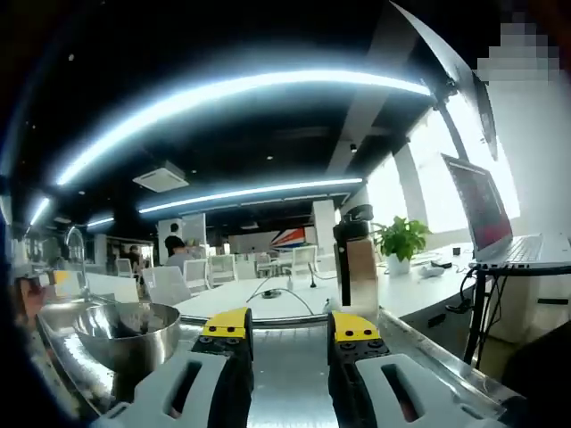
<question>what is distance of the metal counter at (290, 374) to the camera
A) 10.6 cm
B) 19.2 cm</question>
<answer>B</answer>
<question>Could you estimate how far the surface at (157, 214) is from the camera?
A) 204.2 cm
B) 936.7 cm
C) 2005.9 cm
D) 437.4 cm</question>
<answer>D</answer>
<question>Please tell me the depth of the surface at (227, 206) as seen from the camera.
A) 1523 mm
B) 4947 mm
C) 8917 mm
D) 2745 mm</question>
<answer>B</answer>
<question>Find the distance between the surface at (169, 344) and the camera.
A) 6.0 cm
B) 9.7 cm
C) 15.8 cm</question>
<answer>C</answer>
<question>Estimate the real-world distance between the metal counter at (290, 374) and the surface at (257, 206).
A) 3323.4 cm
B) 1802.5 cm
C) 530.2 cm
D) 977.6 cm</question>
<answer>C</answer>
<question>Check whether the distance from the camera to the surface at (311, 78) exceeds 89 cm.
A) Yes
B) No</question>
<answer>A</answer>
